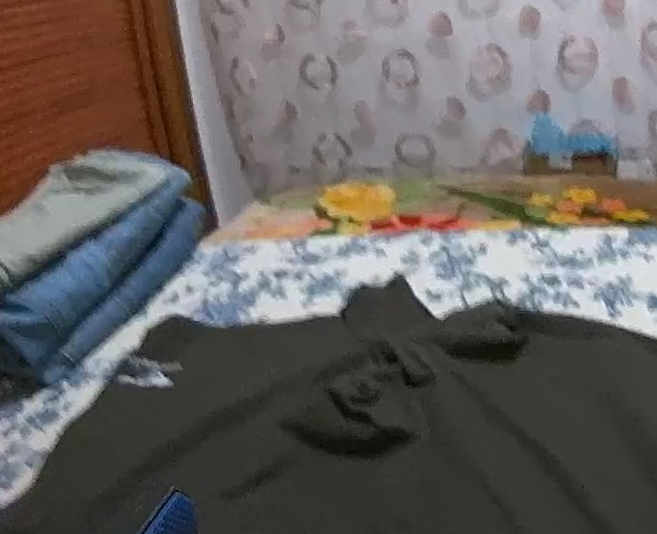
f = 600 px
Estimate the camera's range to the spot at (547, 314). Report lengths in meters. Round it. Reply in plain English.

The spot at (547, 314) sits about 0.35 m away.

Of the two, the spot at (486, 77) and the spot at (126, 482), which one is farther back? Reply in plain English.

The spot at (486, 77) sits farther back.

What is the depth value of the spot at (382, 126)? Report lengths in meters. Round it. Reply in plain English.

About 2.24 m from the camera.

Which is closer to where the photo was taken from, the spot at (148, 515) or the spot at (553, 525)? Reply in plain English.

The spot at (148, 515).

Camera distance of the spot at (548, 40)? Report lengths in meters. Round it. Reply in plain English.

Approximately 1.90 m.

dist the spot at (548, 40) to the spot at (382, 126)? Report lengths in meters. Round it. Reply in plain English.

Just about 0.70 m.

